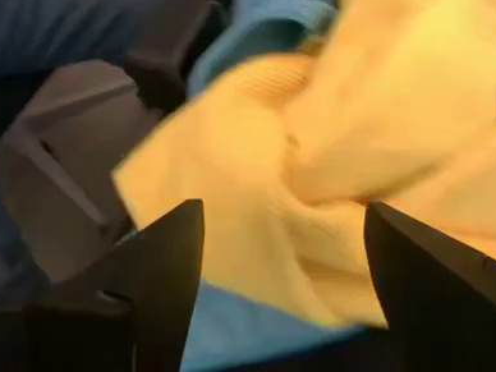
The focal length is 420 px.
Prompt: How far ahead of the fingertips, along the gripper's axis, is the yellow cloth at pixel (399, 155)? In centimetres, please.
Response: Around 2.8 cm

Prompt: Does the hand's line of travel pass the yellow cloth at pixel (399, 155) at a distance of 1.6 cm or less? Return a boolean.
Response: False

